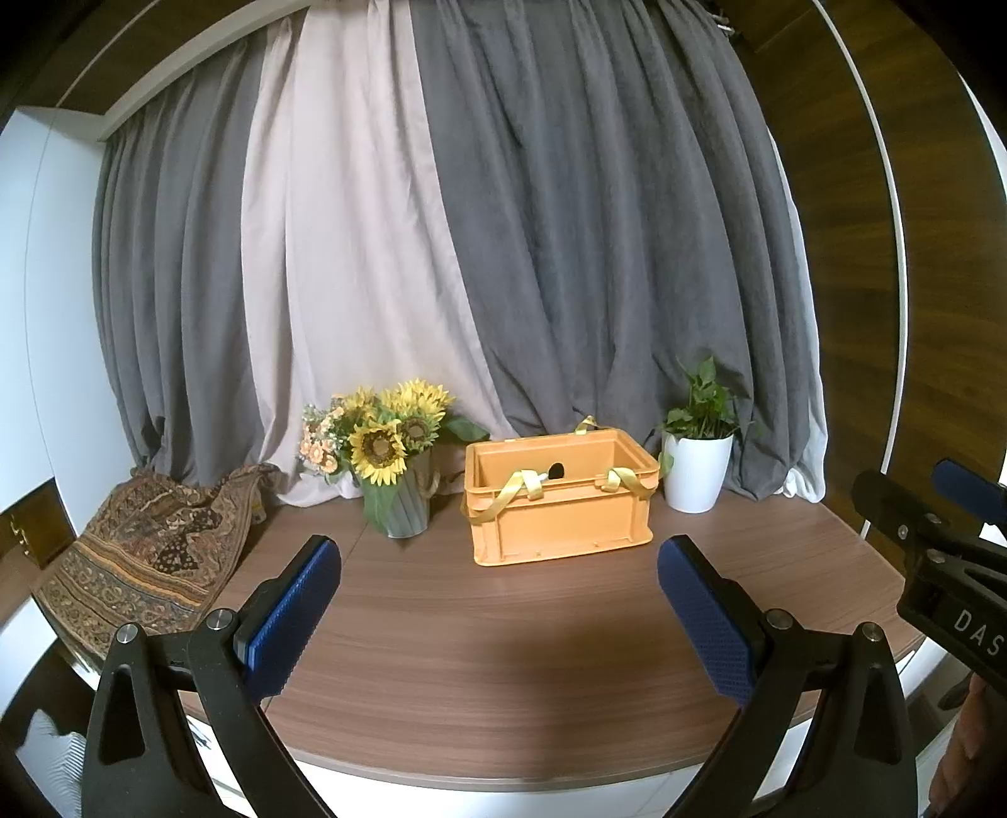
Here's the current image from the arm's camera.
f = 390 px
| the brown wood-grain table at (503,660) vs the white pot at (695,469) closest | the brown wood-grain table |
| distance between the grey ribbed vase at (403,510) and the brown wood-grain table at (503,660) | 326mm |
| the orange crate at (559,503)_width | 293mm |
